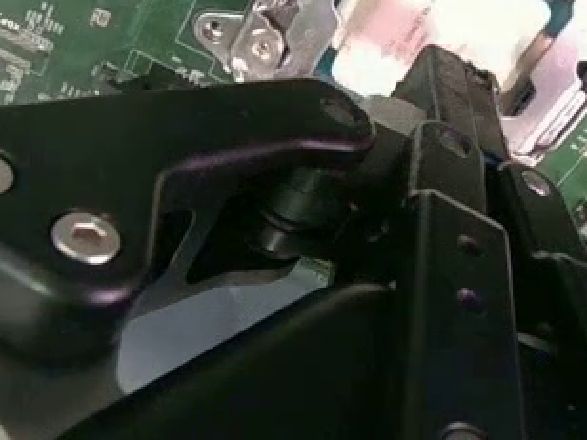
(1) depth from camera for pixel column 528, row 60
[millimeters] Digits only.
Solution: 174
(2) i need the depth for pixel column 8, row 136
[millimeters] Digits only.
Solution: 79
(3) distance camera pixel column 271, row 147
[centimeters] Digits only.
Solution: 9.9
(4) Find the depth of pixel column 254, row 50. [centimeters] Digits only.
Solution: 18.4
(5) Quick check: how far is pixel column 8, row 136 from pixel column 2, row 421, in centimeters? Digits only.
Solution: 2.8
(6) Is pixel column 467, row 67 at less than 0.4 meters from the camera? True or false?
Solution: True.
